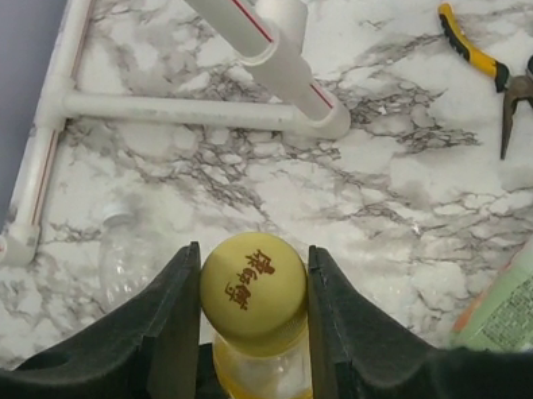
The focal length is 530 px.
Prompt: With a horizontal ruler's zero at the left edge of the photo, which has the smaller reading, the yellow-handled pliers near (521, 88) or the yellow bottle near (254, 274)?
Response: the yellow bottle

Prompt: Which side of the yellow-handled pliers near (521, 88) do I nudge, right or left, so it ends up closer to the middle of the image?
Response: right

Prompt: Sorting items by how far they are from the camera, closest first, does the yellow-handled pliers near (521, 88) come after the yellow bottle near (254, 274)?
Response: yes

Prompt: Compared with the yellow-handled pliers near (521, 88), does the yellow bottle near (254, 274) have more room between it and the photo's bottom edge?
Response: no

